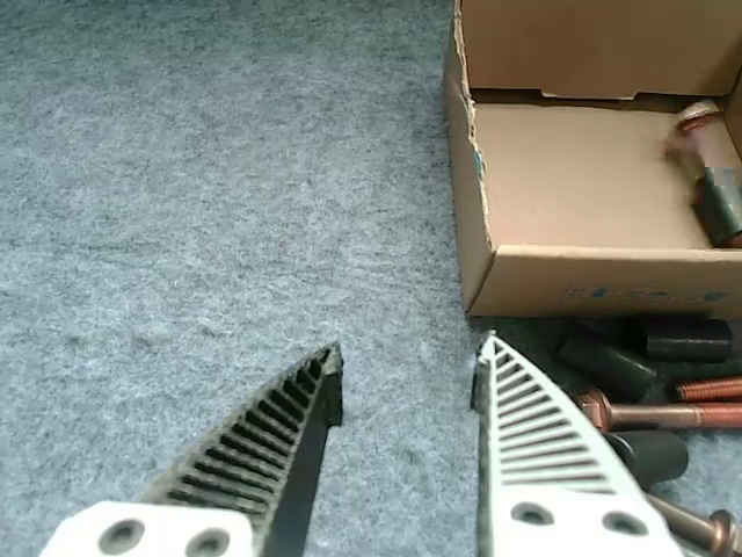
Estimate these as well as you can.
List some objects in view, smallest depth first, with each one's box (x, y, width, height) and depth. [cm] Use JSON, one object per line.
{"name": "copper bolt", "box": [646, 494, 96, 63], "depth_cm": 16.9}
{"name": "black cylinder", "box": [604, 431, 85, 56], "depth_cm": 17.0}
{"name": "copper bolt", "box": [577, 389, 165, 43], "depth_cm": 18.6}
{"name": "black cylinder", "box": [555, 325, 101, 77], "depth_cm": 19.7}
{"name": "copper bolt", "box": [675, 377, 67, 26], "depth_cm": 19.9}
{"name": "black cylinder", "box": [639, 316, 94, 47], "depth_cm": 20.2}
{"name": "black cylinder", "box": [693, 168, 49, 80], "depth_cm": 23.4}
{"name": "cardboard box", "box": [445, 0, 297, 317], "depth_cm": 27.8}

